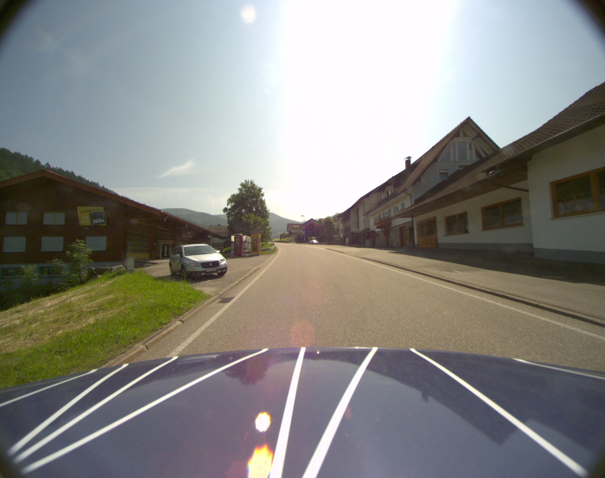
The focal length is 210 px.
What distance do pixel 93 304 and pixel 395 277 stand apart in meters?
9.88

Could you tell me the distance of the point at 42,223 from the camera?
2122 centimetres

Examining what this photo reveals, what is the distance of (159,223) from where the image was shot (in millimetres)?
29588

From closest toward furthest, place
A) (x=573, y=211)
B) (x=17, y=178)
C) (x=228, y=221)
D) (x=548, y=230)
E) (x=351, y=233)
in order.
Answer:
1. (x=573, y=211)
2. (x=548, y=230)
3. (x=17, y=178)
4. (x=351, y=233)
5. (x=228, y=221)

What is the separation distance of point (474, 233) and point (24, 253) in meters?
39.1

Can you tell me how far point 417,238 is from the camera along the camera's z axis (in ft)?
67.2

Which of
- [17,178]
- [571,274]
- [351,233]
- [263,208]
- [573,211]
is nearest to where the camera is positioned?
[571,274]

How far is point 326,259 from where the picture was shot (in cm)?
1669

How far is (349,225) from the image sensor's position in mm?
55849

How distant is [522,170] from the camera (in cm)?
925

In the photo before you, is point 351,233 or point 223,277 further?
point 351,233

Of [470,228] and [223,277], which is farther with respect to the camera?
[470,228]

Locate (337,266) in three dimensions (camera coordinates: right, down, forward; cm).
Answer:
(199, 147, 1261)

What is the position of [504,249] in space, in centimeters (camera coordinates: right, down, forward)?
(1105, 46, 1169)

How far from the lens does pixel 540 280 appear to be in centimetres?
677

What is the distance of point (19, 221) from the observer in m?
21.0

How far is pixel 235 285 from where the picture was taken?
8099 mm

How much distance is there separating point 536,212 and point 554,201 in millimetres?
659

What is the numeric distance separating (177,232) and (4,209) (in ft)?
53.1

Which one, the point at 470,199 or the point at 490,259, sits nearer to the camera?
the point at 490,259

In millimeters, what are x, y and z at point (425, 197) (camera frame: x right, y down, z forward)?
(12000, -4332, 20913)

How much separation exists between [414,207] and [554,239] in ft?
35.2

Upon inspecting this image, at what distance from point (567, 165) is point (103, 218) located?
109 ft
